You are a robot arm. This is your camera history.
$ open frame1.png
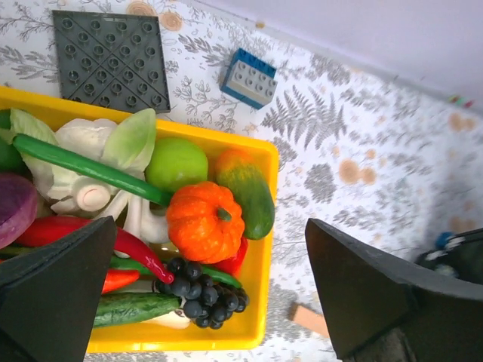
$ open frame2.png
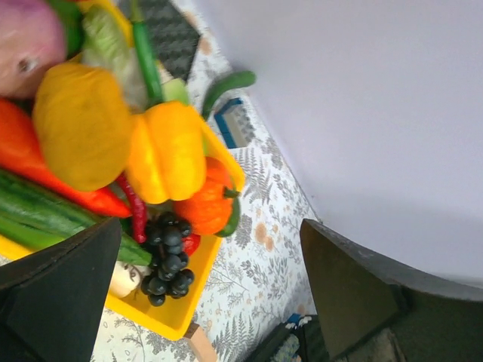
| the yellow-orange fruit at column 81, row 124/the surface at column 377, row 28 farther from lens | the surface at column 377, row 28 |
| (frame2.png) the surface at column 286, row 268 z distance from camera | 715 millimetres |
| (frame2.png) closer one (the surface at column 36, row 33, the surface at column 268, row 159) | the surface at column 36, row 33 |
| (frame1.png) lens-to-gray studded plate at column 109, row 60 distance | 385 millimetres |
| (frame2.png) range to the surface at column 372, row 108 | 576 millimetres |
